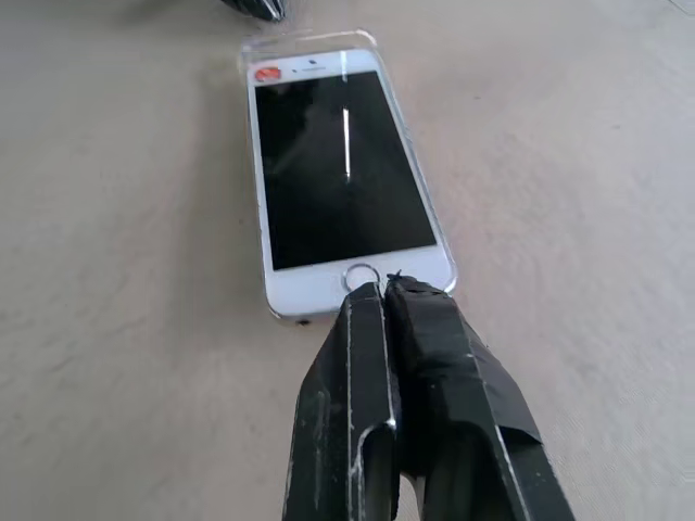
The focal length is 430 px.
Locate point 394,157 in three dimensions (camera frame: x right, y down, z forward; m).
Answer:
(0.019, -0.038, 0.158)

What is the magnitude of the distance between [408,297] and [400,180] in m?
0.083

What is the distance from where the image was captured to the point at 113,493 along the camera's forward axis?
0.108 meters

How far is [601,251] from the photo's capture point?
143 millimetres

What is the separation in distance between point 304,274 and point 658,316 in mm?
111

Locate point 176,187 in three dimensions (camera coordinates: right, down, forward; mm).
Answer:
(-60, -26, 154)

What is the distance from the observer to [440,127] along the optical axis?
0.166 meters

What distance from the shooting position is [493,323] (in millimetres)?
130

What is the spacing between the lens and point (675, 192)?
15.6cm

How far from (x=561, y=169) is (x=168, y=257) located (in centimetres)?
14.4

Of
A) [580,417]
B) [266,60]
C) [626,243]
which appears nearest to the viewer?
[580,417]

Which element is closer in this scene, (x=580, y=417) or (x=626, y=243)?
(x=580, y=417)

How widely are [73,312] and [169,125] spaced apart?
80mm

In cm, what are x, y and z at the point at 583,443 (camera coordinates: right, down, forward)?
(6.4, 4.9, 11.3)

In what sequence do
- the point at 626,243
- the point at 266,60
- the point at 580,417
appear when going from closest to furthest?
the point at 580,417 → the point at 626,243 → the point at 266,60

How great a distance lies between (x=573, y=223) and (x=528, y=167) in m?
0.027

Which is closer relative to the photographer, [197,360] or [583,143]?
[197,360]

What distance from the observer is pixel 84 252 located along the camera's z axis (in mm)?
142

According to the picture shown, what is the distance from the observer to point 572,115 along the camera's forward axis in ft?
0.570

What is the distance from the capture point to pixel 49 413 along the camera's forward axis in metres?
0.117

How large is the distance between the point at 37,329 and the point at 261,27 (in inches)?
6.09

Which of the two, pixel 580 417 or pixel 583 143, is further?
pixel 583 143

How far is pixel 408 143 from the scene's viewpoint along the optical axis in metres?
0.162
